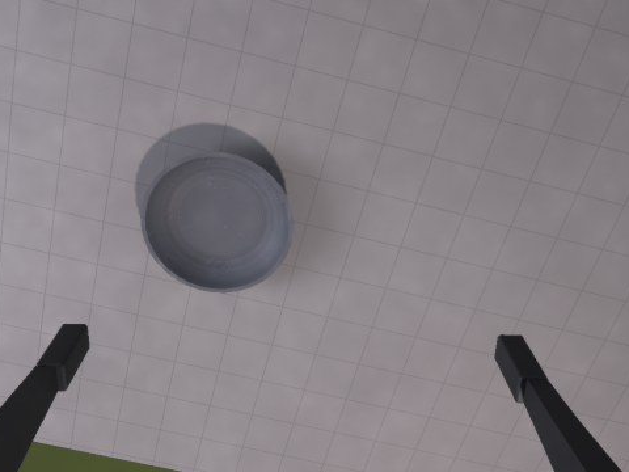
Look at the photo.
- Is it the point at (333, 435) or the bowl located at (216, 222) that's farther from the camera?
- The point at (333, 435), I'd say.
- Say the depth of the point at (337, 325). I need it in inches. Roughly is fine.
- Roughly 20 in from the viewpoint.
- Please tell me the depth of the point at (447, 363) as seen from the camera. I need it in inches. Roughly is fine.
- The point at (447, 363) sits about 20 in away.
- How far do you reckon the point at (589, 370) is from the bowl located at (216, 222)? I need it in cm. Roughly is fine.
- Roughly 30 cm in a straight line.
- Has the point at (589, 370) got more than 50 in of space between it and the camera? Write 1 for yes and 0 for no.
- 0
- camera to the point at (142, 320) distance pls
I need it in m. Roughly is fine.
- Close to 0.49 m.
